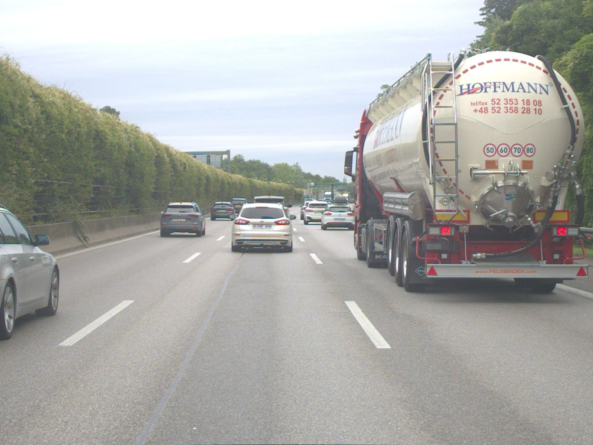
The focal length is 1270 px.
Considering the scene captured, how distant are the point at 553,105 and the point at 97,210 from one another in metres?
30.6

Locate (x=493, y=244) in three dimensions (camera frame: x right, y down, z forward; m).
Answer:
(3.26, 0.36, 21.14)

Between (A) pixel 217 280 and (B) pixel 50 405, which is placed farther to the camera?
(A) pixel 217 280

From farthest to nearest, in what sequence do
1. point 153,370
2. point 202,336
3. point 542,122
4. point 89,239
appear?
point 89,239
point 542,122
point 202,336
point 153,370

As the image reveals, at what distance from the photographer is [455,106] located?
17666mm

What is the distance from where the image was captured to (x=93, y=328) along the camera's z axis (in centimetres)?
1494

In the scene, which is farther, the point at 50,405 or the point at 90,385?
the point at 90,385

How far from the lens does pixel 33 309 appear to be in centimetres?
1472

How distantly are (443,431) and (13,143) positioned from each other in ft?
78.3

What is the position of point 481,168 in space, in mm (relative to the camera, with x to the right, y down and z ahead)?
(2593, -750, 17780)

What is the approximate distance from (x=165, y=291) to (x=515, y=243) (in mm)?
5802

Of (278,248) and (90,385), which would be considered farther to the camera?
(278,248)

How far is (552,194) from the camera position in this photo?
1776cm

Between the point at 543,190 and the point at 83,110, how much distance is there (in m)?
26.7

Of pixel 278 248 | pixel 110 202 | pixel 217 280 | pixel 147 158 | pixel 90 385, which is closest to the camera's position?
pixel 90 385

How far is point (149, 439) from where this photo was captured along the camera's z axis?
8.13m

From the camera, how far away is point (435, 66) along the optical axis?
18.5 m

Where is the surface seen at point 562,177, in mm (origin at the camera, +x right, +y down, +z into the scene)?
(3707, -627, 17739)

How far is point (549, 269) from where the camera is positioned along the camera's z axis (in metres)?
17.8

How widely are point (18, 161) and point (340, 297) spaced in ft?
45.8

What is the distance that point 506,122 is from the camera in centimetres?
1763

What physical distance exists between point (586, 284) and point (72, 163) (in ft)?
78.9

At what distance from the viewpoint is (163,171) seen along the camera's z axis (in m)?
66.3
